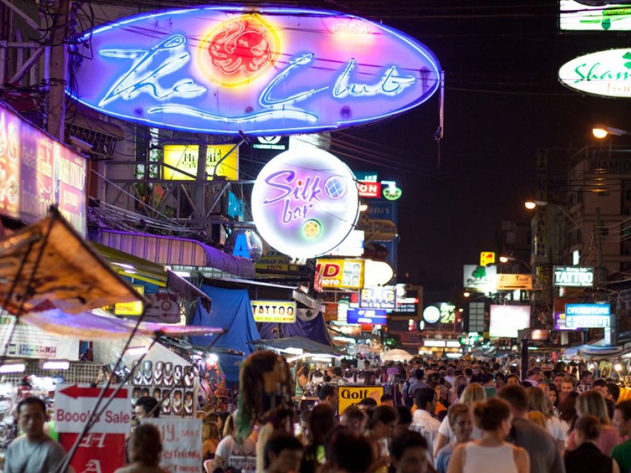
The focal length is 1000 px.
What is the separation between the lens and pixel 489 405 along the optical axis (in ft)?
23.5

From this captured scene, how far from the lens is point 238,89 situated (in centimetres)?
1828

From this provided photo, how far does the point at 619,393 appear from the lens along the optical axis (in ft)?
50.5

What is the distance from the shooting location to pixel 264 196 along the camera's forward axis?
2021 centimetres

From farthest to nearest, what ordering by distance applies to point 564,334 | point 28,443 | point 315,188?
point 564,334 → point 315,188 → point 28,443

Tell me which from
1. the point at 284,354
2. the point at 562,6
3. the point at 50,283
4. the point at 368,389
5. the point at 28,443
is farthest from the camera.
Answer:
the point at 562,6

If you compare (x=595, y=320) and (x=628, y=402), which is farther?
(x=595, y=320)

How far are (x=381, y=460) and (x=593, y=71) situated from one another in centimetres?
2531

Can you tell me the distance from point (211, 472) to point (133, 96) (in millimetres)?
9004

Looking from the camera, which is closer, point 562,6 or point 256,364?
point 256,364

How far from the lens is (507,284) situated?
208ft

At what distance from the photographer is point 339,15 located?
1778 centimetres

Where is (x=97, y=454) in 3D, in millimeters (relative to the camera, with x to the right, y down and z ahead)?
(-1915, 1921, 8823)

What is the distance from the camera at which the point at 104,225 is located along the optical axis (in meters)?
20.1

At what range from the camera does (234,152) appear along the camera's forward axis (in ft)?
95.7

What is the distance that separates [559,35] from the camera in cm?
2880

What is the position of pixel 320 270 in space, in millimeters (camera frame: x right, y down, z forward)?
(188, 1315, 38187)

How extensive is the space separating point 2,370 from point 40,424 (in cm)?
300

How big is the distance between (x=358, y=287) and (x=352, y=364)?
7.76 m

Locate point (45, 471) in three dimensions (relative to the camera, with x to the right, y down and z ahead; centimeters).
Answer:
(-209, 182, 777)

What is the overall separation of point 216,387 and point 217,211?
454 inches

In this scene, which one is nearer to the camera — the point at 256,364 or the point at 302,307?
the point at 256,364

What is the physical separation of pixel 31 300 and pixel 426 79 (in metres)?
11.8
